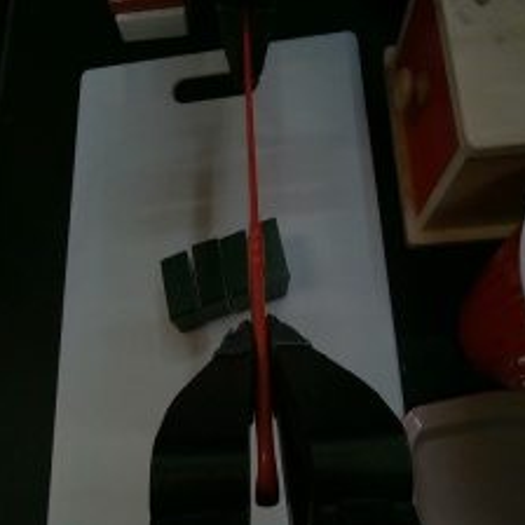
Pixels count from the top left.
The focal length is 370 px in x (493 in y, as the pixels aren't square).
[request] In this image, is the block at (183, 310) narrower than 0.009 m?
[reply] No.
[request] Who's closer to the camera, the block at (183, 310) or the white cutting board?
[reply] The block.
